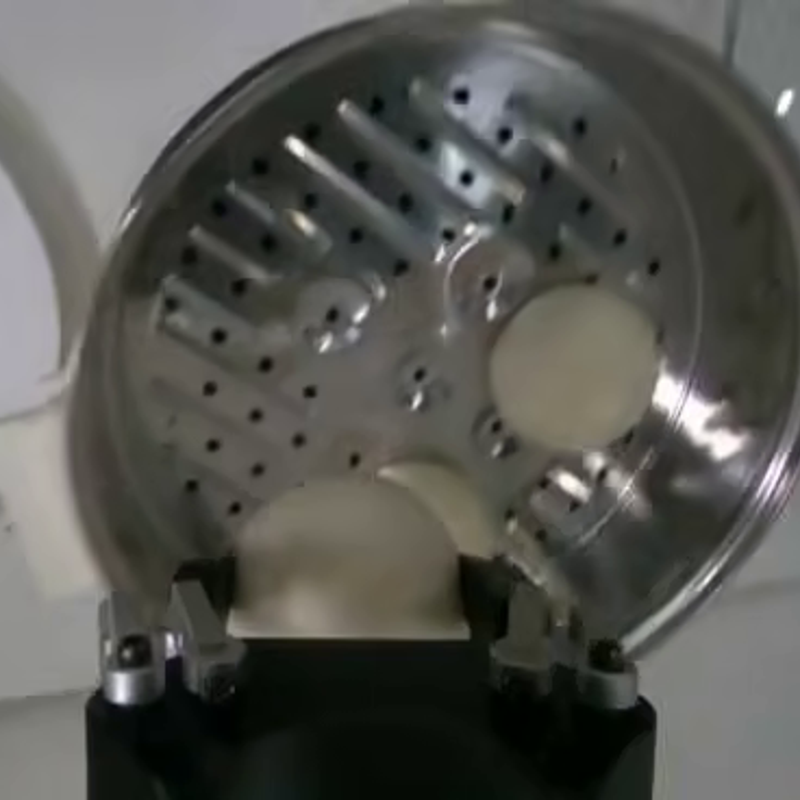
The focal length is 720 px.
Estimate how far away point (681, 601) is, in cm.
31.6
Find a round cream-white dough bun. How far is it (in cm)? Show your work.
Location: (577, 357)
Edges: (490, 367), (659, 367)
Size in the image = 659 - 490 = 169 px
Real size ≈ 7.4 cm
Distance from the camera = focal length * real size / size in the image = 720 * 7.4 / 169 = 31.5 cm
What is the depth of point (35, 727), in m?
0.538
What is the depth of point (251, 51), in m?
0.402
